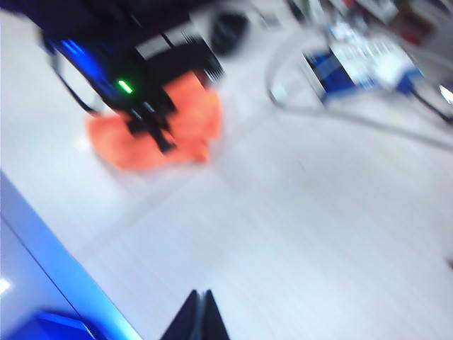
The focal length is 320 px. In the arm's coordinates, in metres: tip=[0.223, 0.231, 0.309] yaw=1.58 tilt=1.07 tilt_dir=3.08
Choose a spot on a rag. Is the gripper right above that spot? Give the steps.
Rag: at (195, 117)
Spot straight below the gripper: (187, 336)
Offset right in the picture ≈ -0.012 m, after correcting for the viewing angle (in raw pixels, the point is right of the landing spot)
Offset up in the picture ≈ 0.238 m
Picture right, in the arm's axes = (cos(yaw), sin(yaw)) = (cos(1.58), sin(1.58)) = (-0.009, 1.000)
Picture up, in the arm's axes = (-sin(yaw), cos(yaw)) = (-1.000, -0.009)
Move = offset right · picture right + offset up · picture up = -0.012 · (-0.009, 1.000) + 0.238 · (-1.000, -0.009) = (-0.238, -0.014) m
Target = tip + move = (0.223, 0.231) + (-0.238, -0.014) = (-0.015, 0.217) m
Distance to move = √((-0.238)² + (-0.014)²) = 0.238 m
Lined up (within 0.02 m)? 0.238 ≥ 0.02, so no
